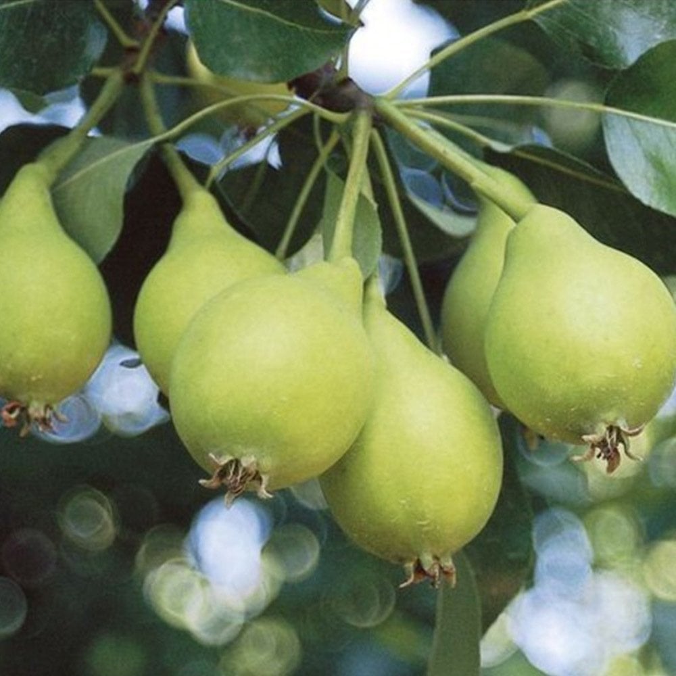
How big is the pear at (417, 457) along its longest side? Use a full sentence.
Measured along its longest side, the pear at (417, 457) is about 83 millimeters.
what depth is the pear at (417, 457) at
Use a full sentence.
From where the picture was taken, the pear at (417, 457) is about 624 millimeters away.
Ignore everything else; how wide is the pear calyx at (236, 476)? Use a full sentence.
Side to side, the width of the pear calyx at (236, 476) is about 18 millimeters.
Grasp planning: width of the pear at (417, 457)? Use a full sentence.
The estimated width of the pear at (417, 457) is 51 millimeters.
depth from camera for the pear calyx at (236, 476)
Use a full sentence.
From where the picture was taken, the pear calyx at (236, 476) is about 613 millimeters away.
